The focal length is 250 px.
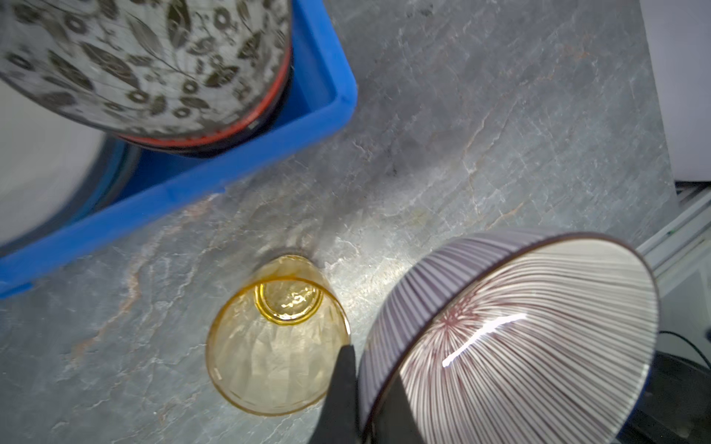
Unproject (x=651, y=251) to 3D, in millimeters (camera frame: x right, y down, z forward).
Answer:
(404, 44, 348)

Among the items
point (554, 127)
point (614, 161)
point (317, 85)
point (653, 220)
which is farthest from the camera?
point (653, 220)

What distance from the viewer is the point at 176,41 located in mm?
142

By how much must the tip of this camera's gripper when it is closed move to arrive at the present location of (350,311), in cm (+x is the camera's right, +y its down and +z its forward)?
(-0.9, 3.8, 16.3)

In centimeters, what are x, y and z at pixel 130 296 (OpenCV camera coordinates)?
(-19.4, 6.2, 21.2)

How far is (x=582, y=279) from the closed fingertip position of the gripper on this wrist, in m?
0.092

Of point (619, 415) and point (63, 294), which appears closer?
point (619, 415)

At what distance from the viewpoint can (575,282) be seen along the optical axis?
0.100 m

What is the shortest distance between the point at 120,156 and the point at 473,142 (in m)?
0.299

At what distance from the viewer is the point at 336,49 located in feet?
0.437

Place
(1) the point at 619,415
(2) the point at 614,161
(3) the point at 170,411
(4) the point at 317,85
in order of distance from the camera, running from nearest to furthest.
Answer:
(1) the point at 619,415 → (4) the point at 317,85 → (3) the point at 170,411 → (2) the point at 614,161

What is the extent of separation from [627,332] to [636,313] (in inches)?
0.40

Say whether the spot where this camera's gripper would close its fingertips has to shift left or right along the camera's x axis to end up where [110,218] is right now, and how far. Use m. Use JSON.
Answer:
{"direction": "left", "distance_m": 0.117}

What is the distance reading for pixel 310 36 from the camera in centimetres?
13.3

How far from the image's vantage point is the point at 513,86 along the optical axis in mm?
269

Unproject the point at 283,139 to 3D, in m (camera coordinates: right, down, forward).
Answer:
(-0.041, -0.039, 0.132)

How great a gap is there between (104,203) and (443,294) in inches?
8.90

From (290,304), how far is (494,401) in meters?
0.176

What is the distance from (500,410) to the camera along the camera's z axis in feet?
0.397

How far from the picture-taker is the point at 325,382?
0.165 m

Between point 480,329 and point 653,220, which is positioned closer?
point 480,329

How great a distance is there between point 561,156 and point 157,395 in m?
0.475

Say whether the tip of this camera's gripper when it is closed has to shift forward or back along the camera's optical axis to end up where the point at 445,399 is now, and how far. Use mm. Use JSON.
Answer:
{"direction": "forward", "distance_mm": 31}

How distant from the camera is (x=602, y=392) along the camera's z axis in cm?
10.5

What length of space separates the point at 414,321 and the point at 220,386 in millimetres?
143

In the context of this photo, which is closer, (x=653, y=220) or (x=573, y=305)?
(x=573, y=305)
